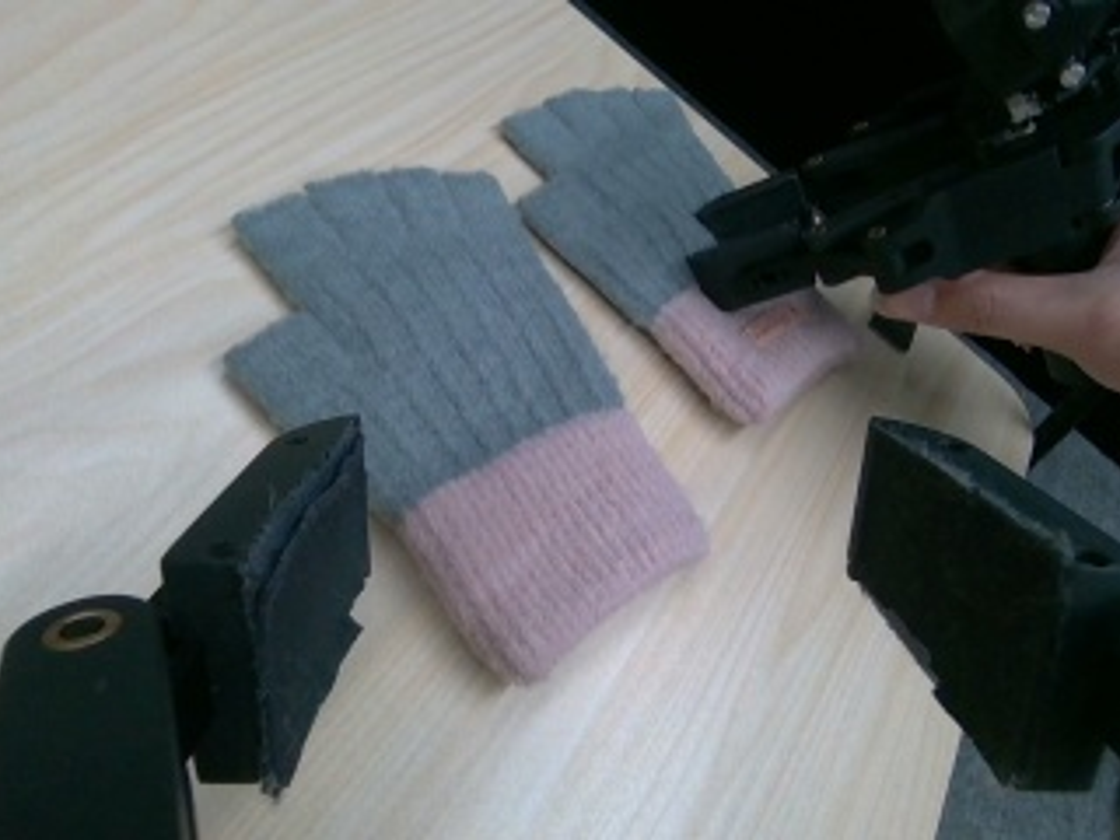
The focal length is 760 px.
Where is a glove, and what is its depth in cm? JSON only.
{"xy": [435, 341], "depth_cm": 22.0}
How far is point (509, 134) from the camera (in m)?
0.290
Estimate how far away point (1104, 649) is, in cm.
6.8
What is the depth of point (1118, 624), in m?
0.067
